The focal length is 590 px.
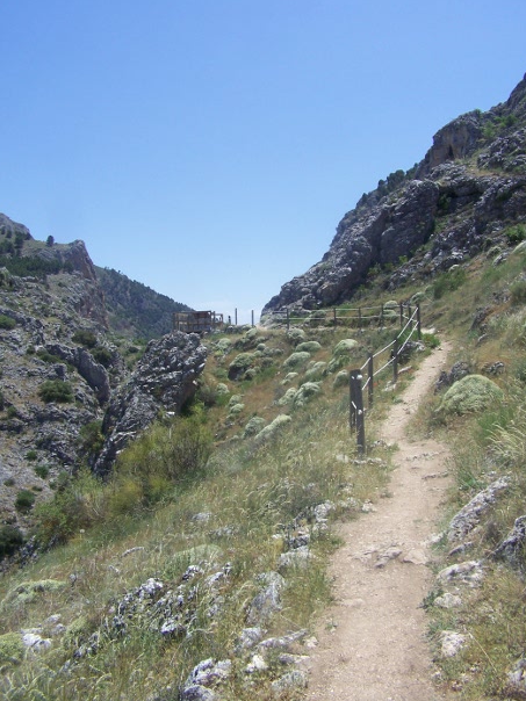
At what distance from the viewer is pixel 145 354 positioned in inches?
1243

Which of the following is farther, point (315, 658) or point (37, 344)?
point (37, 344)

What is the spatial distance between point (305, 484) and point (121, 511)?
586cm

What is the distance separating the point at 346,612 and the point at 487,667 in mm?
1588

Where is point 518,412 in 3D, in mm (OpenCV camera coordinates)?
(3043, 740, 7033)

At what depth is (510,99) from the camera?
197 feet

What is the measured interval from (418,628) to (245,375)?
2653 centimetres

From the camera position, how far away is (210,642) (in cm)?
471

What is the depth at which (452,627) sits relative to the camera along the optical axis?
431cm

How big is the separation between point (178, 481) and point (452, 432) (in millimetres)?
5682

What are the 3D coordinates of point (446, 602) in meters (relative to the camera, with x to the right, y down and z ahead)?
(1.44, 1.98, 4.66)

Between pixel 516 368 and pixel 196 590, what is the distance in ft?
22.0

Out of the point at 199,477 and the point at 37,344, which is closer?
the point at 199,477

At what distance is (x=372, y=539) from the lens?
650cm

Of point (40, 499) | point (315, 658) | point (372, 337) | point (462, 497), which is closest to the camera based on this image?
point (315, 658)

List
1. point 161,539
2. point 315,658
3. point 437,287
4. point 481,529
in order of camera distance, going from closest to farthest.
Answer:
point 315,658
point 481,529
point 161,539
point 437,287

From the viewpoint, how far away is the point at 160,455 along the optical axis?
13118 mm

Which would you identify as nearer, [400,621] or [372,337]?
[400,621]

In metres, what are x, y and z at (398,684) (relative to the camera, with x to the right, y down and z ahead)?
(0.91, 2.22, 3.96)

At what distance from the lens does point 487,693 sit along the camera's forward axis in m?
3.50

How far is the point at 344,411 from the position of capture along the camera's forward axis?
13362 millimetres

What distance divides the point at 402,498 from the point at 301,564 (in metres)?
2.28

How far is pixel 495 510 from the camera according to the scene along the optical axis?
530 centimetres
